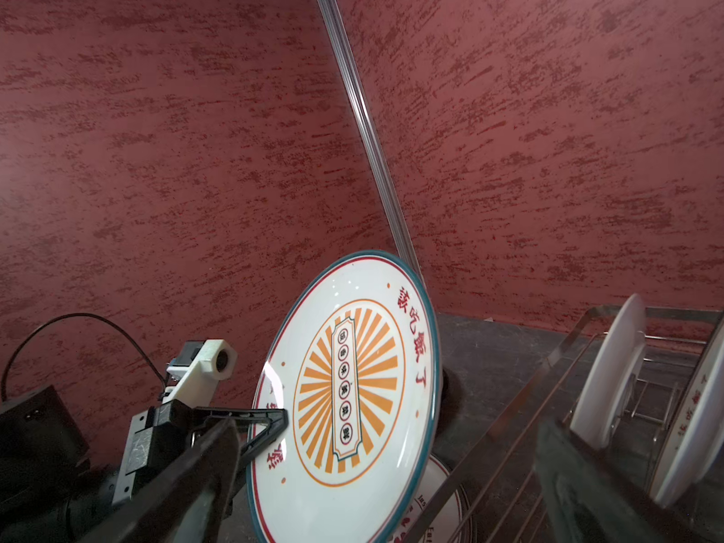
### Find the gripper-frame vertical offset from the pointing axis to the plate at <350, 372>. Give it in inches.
down by 3.3

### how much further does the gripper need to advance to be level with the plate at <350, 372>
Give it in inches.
4.3

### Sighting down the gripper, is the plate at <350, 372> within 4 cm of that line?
nope

